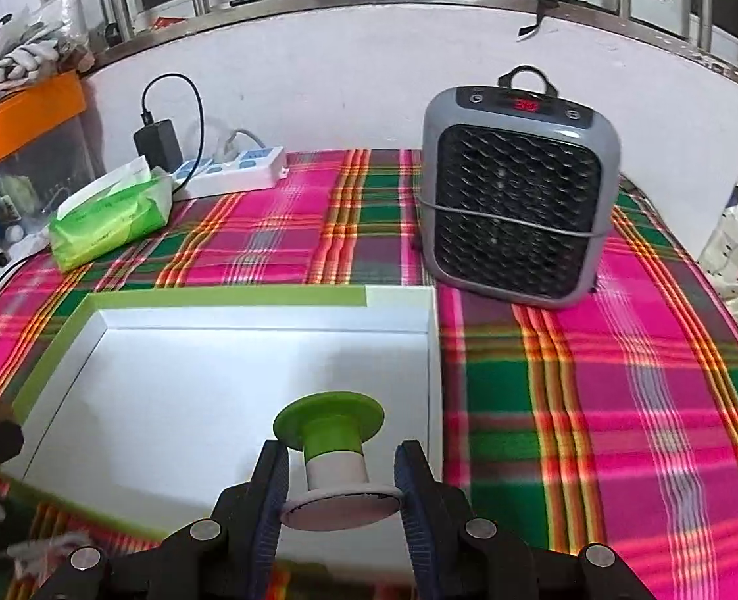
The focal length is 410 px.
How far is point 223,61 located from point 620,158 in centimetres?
50.1

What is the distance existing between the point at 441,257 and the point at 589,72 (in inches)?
15.11

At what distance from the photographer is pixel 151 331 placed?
0.253 meters

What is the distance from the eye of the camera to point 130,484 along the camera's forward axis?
0.167m

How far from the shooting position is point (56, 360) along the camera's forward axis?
20.6cm

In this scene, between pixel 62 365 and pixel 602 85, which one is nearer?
pixel 62 365

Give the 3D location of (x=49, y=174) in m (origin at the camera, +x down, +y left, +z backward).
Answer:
(-0.213, 0.479, -0.456)

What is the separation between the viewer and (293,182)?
0.430m

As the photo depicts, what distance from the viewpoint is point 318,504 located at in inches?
3.46

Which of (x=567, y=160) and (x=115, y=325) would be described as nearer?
(x=567, y=160)

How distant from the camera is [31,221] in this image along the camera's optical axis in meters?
0.447

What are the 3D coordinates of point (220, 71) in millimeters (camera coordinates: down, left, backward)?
(-326, 197, -473)

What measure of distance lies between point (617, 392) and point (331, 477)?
0.187m

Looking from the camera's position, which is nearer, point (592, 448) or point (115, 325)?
point (592, 448)

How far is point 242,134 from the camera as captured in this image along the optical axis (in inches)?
18.65

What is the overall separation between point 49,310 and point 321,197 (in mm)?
288

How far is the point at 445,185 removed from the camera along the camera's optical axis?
0.224 m

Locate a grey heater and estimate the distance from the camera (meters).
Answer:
(517, 199), 0.208 meters
